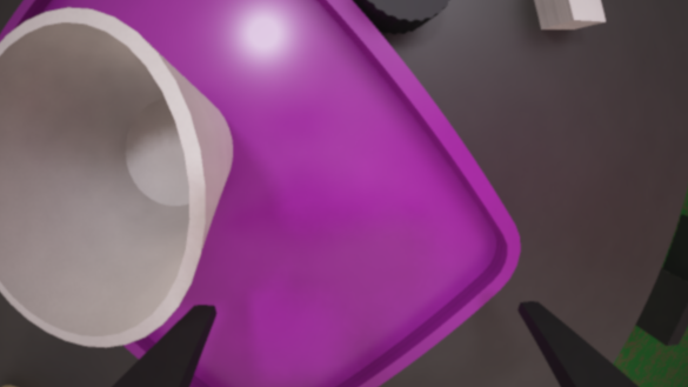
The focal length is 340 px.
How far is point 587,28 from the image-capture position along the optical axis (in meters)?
0.149

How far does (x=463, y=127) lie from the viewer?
0.496 feet

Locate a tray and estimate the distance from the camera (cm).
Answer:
[313, 192], 14.5 cm

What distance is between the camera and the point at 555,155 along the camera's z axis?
0.529 ft

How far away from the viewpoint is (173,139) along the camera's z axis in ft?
0.422

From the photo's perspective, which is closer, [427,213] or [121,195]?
[121,195]

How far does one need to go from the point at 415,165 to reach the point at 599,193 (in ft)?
0.424

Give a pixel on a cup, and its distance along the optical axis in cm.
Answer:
(92, 177), 10.4 cm

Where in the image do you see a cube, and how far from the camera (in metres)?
(567,5), 0.121 metres

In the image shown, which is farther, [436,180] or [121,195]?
[436,180]

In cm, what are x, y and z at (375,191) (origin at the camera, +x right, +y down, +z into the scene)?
(1.4, -0.1, 14.9)

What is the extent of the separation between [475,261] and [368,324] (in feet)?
0.206

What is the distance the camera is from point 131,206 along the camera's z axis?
0.389 feet

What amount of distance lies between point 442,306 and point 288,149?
0.110m

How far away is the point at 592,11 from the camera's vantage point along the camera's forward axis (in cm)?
12.0

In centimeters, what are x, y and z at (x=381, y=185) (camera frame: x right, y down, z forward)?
(1.6, -0.4, 14.8)

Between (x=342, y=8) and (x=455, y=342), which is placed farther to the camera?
(x=455, y=342)

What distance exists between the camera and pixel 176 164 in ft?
0.429

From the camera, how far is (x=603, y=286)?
0.622ft

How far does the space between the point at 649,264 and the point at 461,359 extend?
18.4 centimetres
